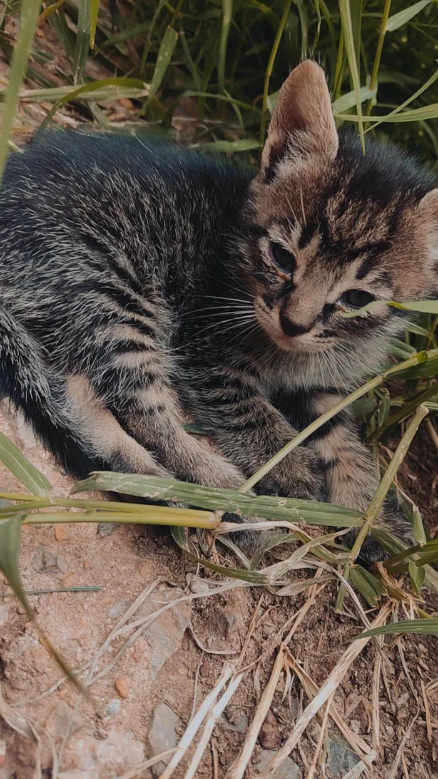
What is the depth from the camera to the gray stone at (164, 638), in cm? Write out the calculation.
Edges: (153, 593), (153, 680)
Actual size across the line of sight ~ 2.2 cm
Apparent size = 680 - 593 = 87 px
Focal length ~ 910 px
Depth = focal length * actual size / apparent size = 910 * 2.2 / 87 = 23.0 cm
